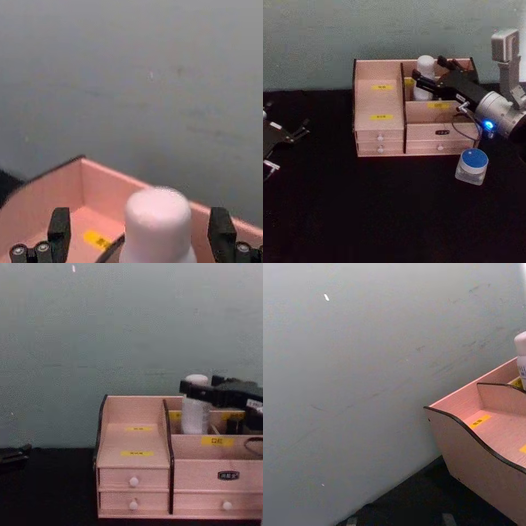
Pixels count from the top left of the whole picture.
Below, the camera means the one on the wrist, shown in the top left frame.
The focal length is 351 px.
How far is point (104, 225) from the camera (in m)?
0.339
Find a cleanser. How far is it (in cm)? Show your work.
Pixel: (154, 240)
Opposite edges: (125, 236), (191, 241)
Size in the image = sqrt((191 - 125)^2 + (241 - 236)^2) = 66 px
Real size: about 3.5 cm
Distance = focal length * real size / size in the image = 351 * 3.5 / 66 = 18.6 cm
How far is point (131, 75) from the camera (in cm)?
38.5
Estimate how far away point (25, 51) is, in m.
0.491
